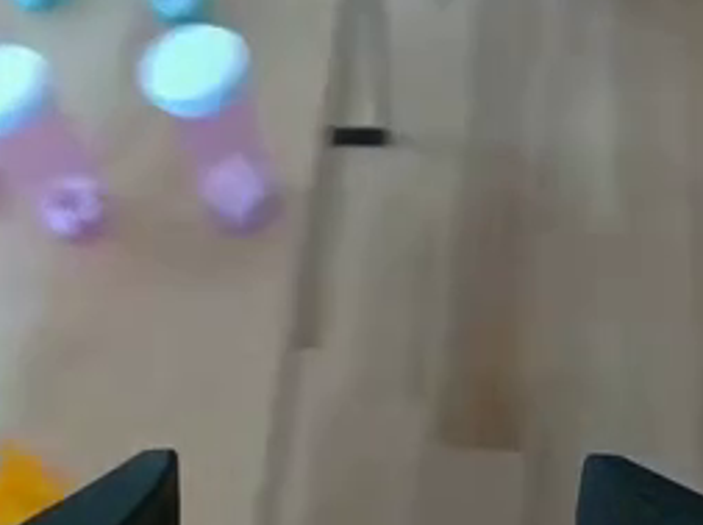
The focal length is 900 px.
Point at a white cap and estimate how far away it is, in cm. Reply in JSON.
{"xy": [193, 59], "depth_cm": 24.8}
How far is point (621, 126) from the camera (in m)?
0.461
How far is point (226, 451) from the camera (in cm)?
24.7
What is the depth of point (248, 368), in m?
0.258
